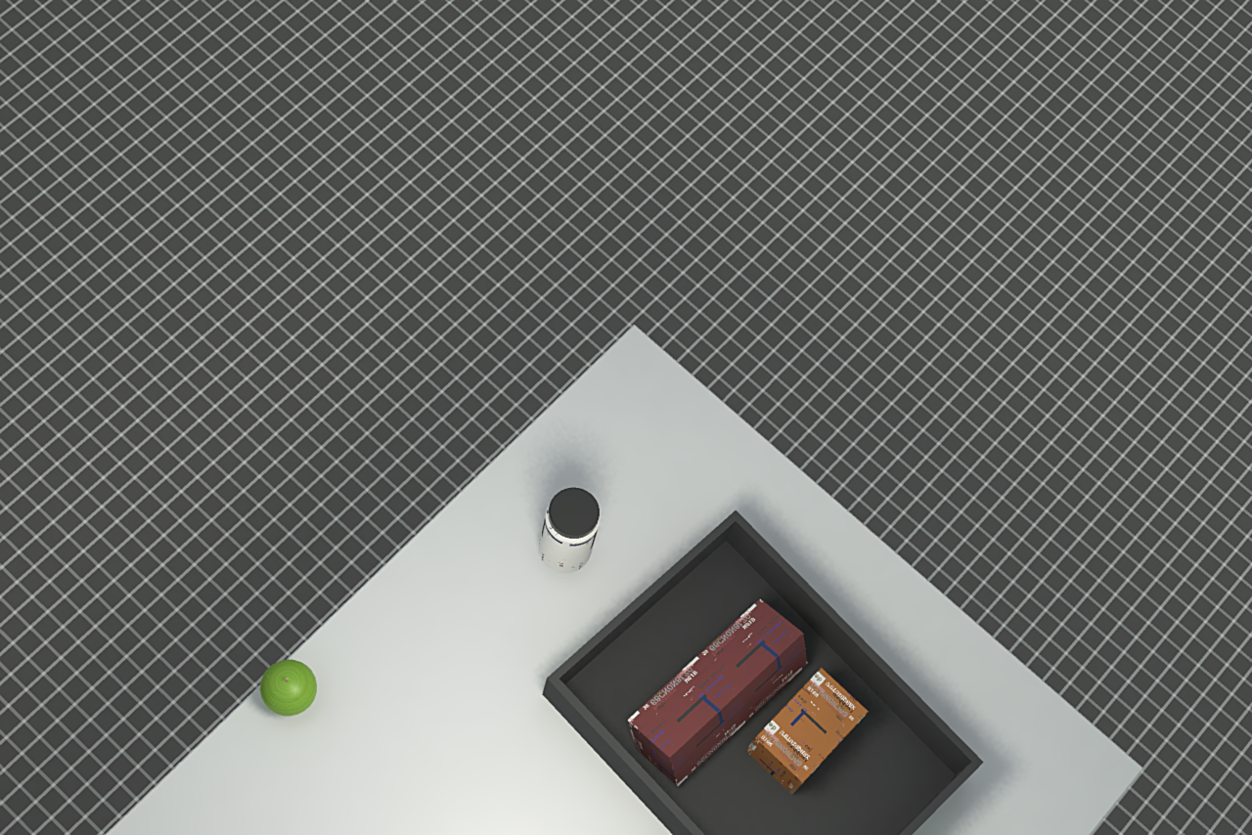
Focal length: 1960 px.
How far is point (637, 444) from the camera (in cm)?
238.3
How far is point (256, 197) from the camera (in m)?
3.287
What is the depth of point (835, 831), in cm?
222.8
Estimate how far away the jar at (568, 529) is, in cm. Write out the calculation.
True size ~ 5.9 cm
Endpoints: (543, 523), (595, 536)
Size in pixels = sqrt((595 - 543)**2 + (536 - 523)**2) = 54 px
Depth = focal length * true size / size in pixels = 1960 * 5.9 / 54 = 214.1 cm
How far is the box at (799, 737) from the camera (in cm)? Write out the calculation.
True size ~ 12.7 cm
Endpoints: (767, 772), (844, 689)
Size in pixels = sqrt((844 - 767)**2 + (772 - 689)**2) = 113 px
Depth = focal length * true size / size in pixels = 1960 * 12.7 / 113 = 220.3 cm
